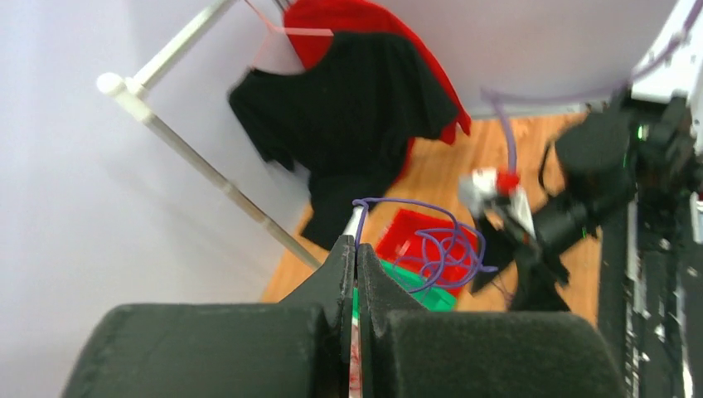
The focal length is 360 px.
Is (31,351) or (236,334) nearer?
(236,334)

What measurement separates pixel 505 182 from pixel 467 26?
0.597m

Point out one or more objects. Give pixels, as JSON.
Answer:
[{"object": "purple cable", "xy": [432, 249]}]

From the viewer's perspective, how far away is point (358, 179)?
0.901 metres

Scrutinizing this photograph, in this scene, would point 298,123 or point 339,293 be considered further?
point 298,123

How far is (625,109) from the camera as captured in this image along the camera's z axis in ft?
1.232

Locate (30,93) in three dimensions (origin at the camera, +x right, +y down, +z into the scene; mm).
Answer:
(-481, -161, 519)

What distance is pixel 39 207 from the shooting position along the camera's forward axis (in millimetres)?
537

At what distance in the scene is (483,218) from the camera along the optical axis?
404mm

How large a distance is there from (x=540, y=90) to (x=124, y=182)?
3.019ft

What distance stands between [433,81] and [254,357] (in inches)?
26.75

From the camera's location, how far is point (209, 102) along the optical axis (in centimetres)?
75.5

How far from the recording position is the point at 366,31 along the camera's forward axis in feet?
2.211

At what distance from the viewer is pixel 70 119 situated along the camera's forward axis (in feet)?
1.835

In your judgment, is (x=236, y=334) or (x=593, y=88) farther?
(x=593, y=88)

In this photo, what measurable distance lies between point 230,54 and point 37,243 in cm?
50.7

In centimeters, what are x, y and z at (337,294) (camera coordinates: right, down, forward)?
(-0.5, 2.2, 8.6)

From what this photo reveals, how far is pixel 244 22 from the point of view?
0.813 metres
